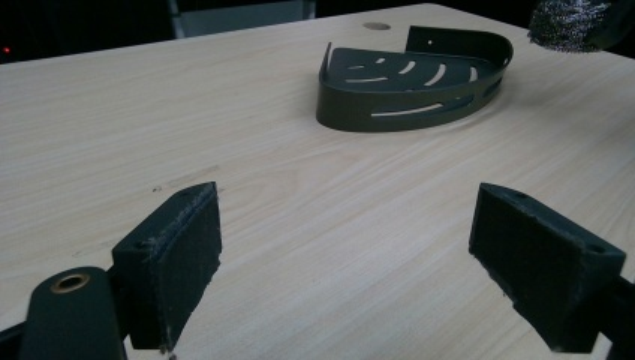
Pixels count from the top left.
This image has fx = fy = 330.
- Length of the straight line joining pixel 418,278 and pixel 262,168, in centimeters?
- 14.2 centimeters
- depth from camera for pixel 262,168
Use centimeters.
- 26.2 centimeters
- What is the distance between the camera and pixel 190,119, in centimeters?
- 31.3 centimeters
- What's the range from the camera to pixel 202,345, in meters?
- 0.160 meters
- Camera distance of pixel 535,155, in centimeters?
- 29.1 centimeters
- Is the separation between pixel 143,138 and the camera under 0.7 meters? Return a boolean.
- true
